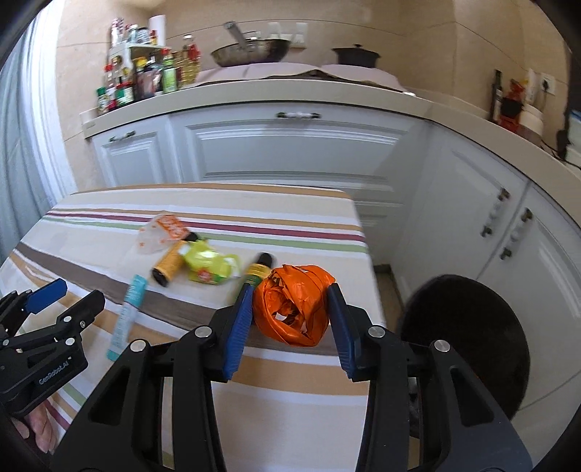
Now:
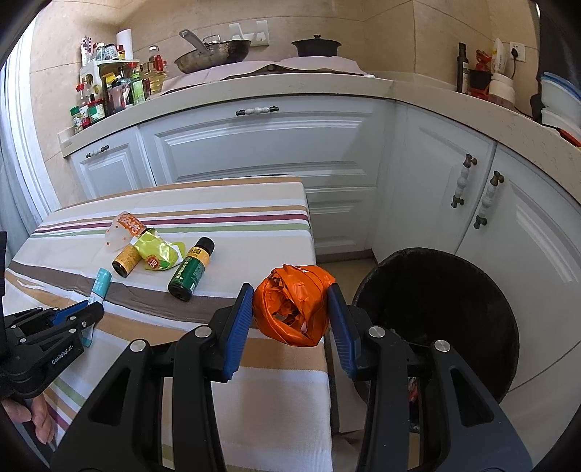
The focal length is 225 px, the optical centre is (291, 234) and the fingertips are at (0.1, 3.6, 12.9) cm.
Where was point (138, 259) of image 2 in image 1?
[182, 268]
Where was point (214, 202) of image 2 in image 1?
[262, 210]
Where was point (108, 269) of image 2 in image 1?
[143, 275]
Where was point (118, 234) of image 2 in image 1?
[155, 235]
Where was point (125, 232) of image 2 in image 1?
[163, 233]
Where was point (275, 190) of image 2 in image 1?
[328, 206]
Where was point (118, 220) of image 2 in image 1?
[157, 220]
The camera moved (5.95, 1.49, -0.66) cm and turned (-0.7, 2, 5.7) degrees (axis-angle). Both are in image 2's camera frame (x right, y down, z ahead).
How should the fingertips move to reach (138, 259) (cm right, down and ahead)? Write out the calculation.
Match in image 1: (182, 268)
Lens distortion: too large to triangulate
Estimated depth ≈ 21.6 cm
Right of the camera ≈ -17.7 cm
Down from the camera ≈ 2.9 cm
Offset = (right, down, depth) - fingertips = (-17.7, 2.9, 21.6) - (0.1, 3.6, 12.9) = (-17.8, -0.7, 8.7) cm
Between the fingers? no
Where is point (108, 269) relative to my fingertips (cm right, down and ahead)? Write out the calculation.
Match in image 1: (143, 275)
Lens distortion: too large to triangulate
Estimated depth ≈ 21.0 cm
Right of the camera ≈ -23.0 cm
Down from the camera ≈ 4.4 cm
Offset = (right, down, depth) - fingertips = (-23.0, 4.4, 21.0) - (0.1, 3.6, 12.9) = (-23.1, 0.8, 8.1) cm
Between the fingers? no
